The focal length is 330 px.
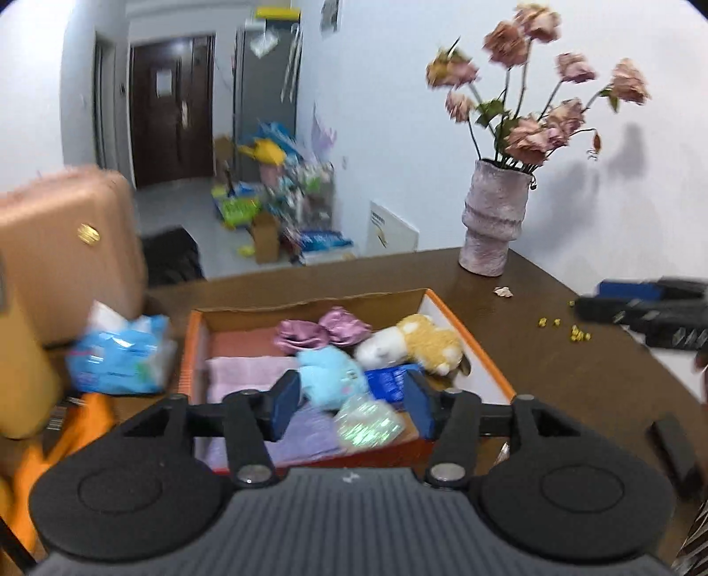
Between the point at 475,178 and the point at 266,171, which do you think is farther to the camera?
the point at 266,171

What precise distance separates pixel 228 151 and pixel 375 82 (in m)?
2.92

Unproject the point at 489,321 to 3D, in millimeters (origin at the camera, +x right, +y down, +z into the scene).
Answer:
(239, 43, 546)

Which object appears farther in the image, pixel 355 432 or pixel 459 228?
pixel 459 228

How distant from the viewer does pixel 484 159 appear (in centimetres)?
61.6

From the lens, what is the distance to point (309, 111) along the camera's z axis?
7.510 feet

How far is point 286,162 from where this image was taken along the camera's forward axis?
2.17 meters

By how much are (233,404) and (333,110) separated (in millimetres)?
2149

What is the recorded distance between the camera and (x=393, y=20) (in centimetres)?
108.7

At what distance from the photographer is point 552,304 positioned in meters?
0.61

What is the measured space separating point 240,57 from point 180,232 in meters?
2.14

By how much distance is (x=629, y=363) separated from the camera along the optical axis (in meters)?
0.46

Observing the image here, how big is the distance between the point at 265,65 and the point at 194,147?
2079 mm

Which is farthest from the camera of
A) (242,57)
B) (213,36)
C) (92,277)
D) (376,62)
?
(213,36)

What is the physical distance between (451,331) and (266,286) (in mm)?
342

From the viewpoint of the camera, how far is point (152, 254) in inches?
39.49

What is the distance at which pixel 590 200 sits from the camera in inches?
23.14

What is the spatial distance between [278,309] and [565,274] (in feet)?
2.24

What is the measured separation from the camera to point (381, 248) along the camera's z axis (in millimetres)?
1569

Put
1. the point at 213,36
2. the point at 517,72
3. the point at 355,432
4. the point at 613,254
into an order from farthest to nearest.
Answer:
the point at 213,36 > the point at 517,72 > the point at 613,254 > the point at 355,432

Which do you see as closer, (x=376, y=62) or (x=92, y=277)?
(x=92, y=277)

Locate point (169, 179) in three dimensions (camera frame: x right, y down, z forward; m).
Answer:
(-2.544, -1.614, 3.862)

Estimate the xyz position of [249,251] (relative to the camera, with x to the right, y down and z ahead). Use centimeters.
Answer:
(-74.2, -32.5, 227.0)
